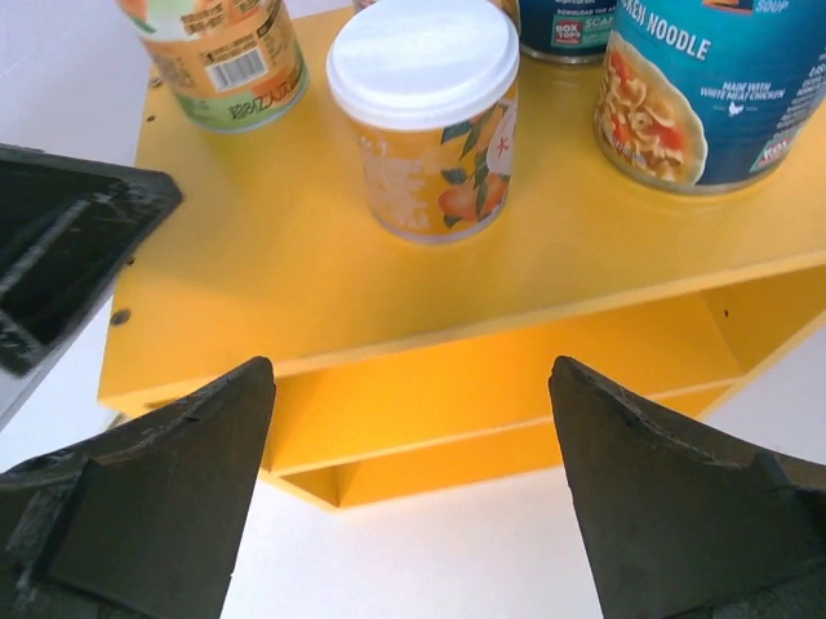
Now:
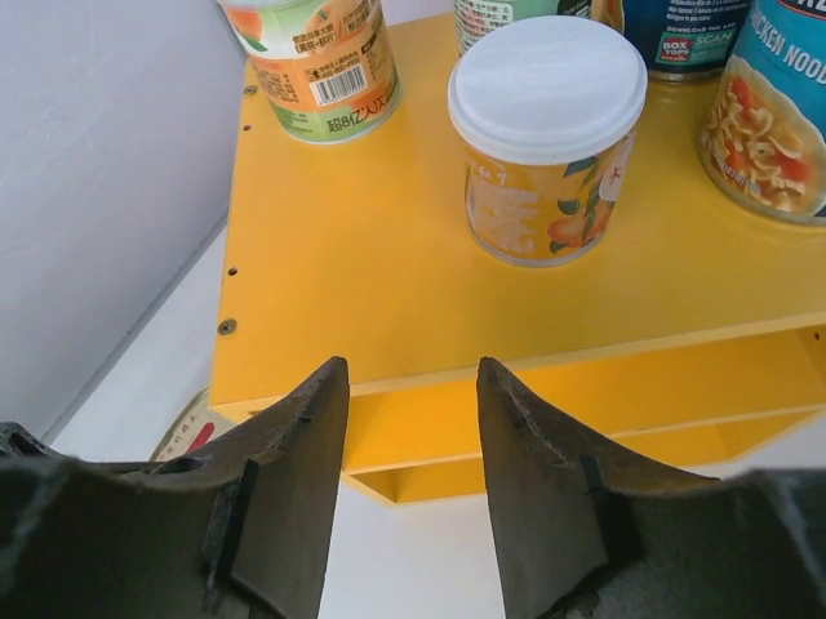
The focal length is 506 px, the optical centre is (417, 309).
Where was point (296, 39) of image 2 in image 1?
[184, 19]
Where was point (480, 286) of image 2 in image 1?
[381, 265]
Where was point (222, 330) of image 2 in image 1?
[115, 321]
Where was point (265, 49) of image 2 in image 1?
[154, 30]
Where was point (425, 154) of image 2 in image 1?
[330, 139]
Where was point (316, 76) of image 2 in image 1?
[211, 60]
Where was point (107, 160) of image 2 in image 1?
hidden
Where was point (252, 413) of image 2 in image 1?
[149, 406]
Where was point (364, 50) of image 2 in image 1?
[260, 34]
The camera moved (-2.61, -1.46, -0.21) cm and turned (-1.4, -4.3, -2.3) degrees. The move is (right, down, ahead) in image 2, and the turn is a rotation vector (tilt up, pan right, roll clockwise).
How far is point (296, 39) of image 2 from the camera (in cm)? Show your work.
Match in image 1: (184, 19)
Lens distortion: small
With the camera's turn undone = (184, 19) rotated by (1.4, 4.3, 2.3) degrees = (237, 3)
Shift in x = 237 - 296 = -59 px
Pixels from centre = 237 - 417 = -180 px
Depth = (focal length · move right - pixels from centre · move ahead) / shift = (506 · (-2.61) - (-180) · (-0.21)) / (-59) = (-1320.66 - 37.8) / (-59) = -1358.46 / (-59) = 23.0 cm
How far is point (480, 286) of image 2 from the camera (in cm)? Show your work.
Match in image 1: (381, 265)
Lens distortion: small
With the camera's turn undone = (381, 265) rotated by (1.4, 4.3, 2.3) degrees = (421, 252)
Shift in x = 421 - 480 = -59 px
Pixels from centre = 421 - 417 = 4 px
Depth = (focal length · move right - pixels from centre · move ahead) / shift = (506 · (-2.61) - 4 · (-0.21)) / (-59) = (-1320.66 - (-0.84)) / (-59) = -1319.82 / (-59) = 22.4 cm
